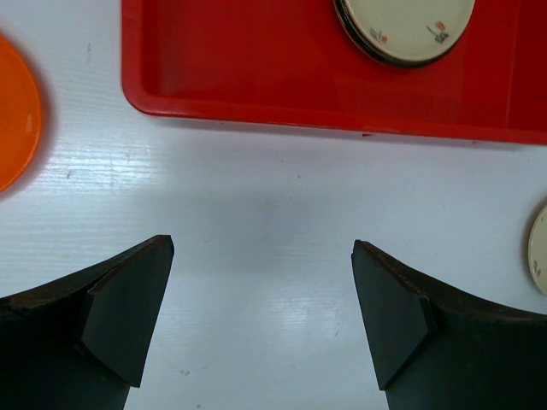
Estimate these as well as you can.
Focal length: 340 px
measured depth of the orange plate @ (20,97) ... 25 cm
the orange plate @ (20,97) lateral side ... left
gripper lateral delta to the cream plate @ (411,30) ... right by 14 cm
